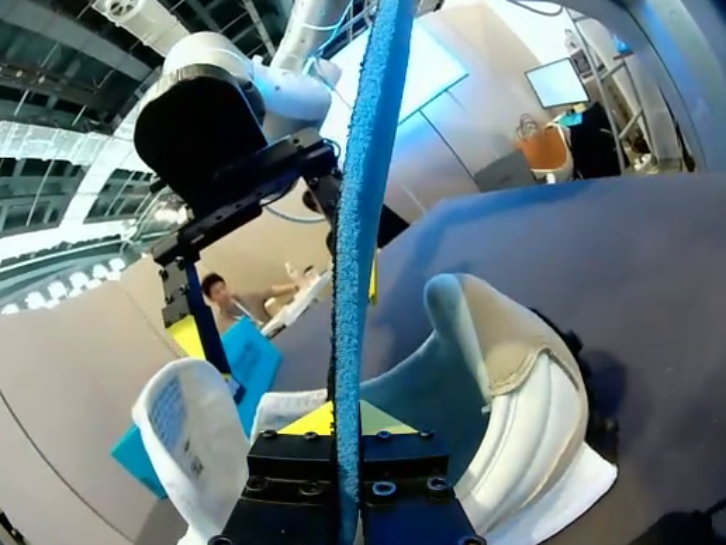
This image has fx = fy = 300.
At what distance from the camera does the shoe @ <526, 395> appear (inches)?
2.8 in
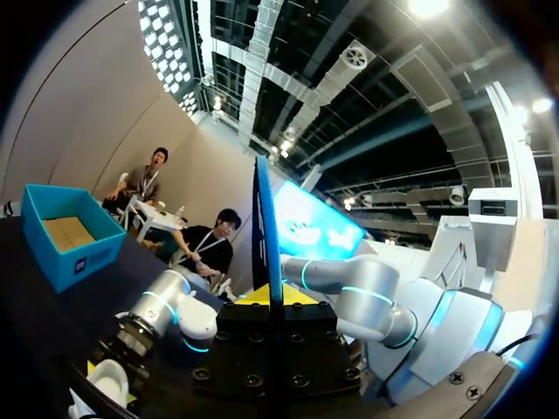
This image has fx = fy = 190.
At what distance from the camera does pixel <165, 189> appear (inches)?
82.1 in
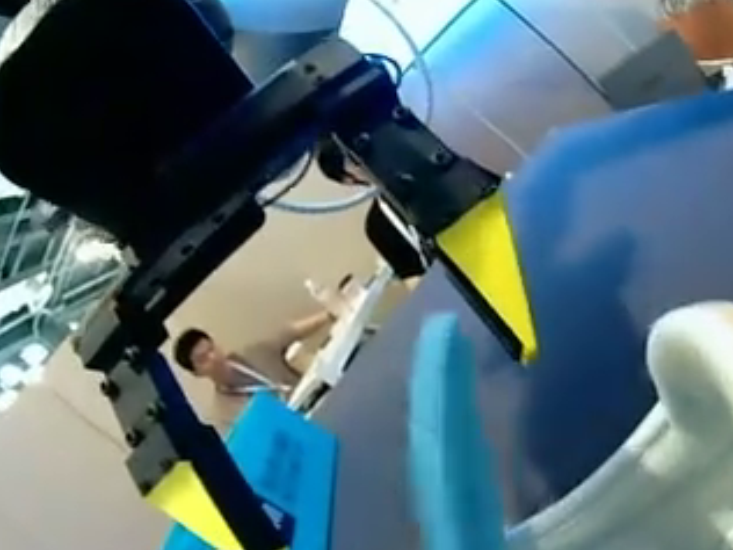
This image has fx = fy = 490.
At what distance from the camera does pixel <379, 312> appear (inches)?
83.0 in
